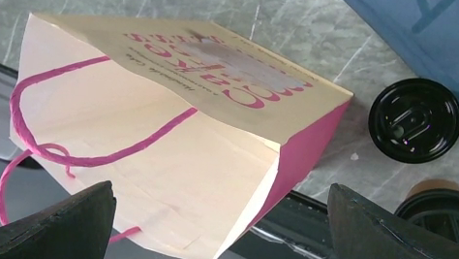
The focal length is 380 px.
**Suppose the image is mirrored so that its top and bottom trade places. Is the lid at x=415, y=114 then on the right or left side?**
right

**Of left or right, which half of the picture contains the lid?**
right

